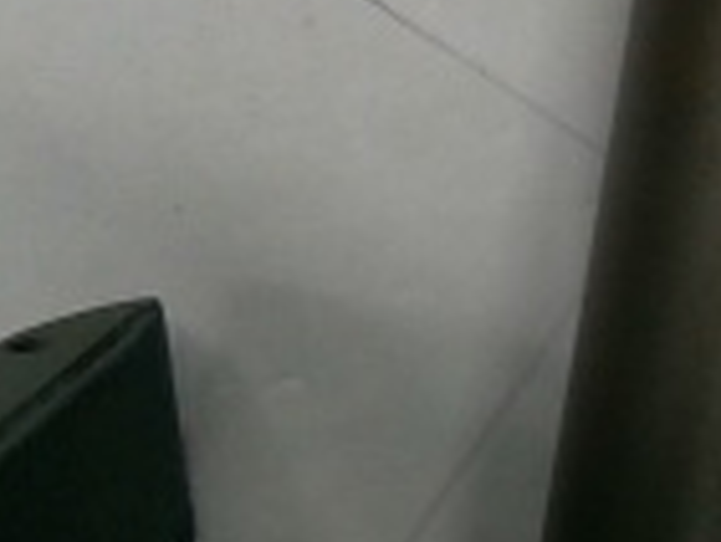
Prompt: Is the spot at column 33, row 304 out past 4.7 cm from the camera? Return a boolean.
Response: True

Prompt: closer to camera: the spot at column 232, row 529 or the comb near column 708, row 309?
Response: The comb near column 708, row 309

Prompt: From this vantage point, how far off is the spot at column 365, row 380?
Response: Approximately 9.9 cm

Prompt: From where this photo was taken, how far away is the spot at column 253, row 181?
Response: Approximately 10.2 cm

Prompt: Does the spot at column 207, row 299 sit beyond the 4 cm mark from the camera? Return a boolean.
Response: True

